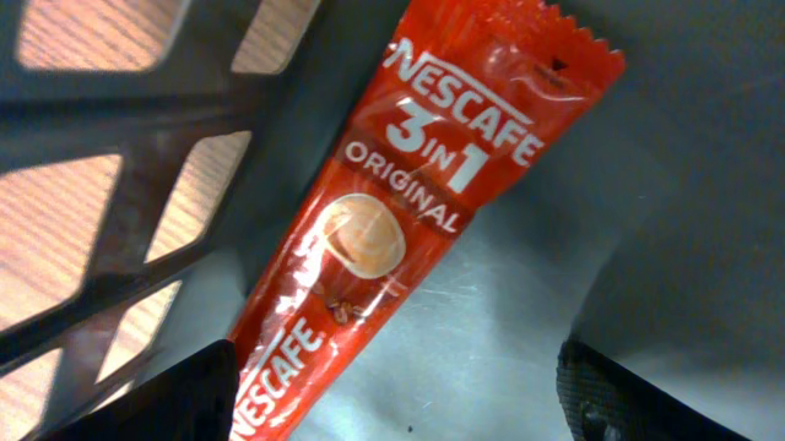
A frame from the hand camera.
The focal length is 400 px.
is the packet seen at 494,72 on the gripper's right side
yes
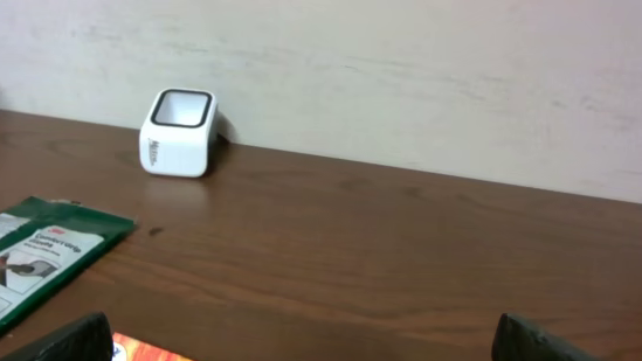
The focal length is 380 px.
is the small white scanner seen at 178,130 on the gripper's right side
no
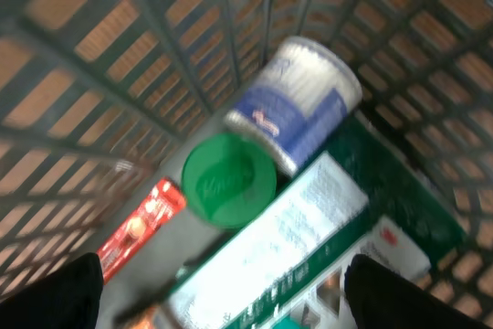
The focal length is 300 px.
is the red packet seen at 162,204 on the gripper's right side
no
